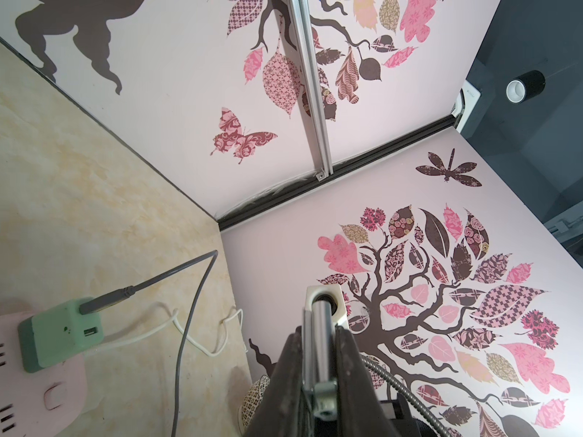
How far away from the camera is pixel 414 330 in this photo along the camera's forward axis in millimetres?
658

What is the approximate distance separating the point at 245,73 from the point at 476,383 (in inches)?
34.90

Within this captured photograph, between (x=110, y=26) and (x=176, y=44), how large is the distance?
0.303ft

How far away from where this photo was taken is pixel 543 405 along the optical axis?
533 millimetres

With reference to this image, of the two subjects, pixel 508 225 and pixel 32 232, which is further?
pixel 508 225

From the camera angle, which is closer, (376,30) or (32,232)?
(32,232)

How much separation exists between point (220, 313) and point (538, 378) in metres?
0.792

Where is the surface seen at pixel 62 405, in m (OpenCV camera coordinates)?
(-0.191, 0.147, 0.232)

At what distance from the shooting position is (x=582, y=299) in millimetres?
582

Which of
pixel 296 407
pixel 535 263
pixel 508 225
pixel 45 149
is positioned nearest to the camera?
pixel 296 407

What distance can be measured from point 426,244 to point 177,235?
2.291ft

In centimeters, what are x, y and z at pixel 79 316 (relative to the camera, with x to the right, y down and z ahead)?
(-17.4, 7.6, 22.6)

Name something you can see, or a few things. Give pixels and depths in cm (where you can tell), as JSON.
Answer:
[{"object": "pink power strip", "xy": [20, 397]}, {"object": "grey cable", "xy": [114, 299]}, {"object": "mint charger", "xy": [62, 337], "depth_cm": 21.9}]

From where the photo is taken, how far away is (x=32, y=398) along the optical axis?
216mm

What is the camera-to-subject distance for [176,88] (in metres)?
0.514

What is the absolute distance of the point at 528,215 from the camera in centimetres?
68.9

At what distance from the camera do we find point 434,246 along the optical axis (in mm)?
726

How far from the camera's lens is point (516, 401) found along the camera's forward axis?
21.59 inches
